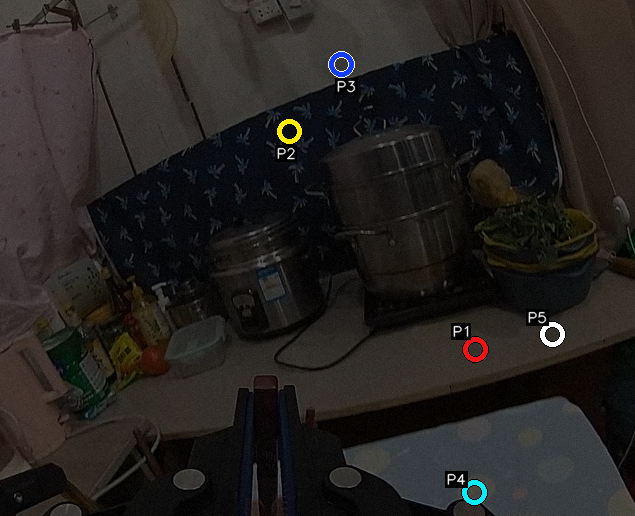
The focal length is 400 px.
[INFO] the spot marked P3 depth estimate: 44 inches
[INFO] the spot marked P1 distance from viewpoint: 25 inches
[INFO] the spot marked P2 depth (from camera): 42 inches
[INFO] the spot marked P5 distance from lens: 23 inches
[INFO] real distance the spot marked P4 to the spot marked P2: 38 inches
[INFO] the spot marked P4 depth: 15 inches
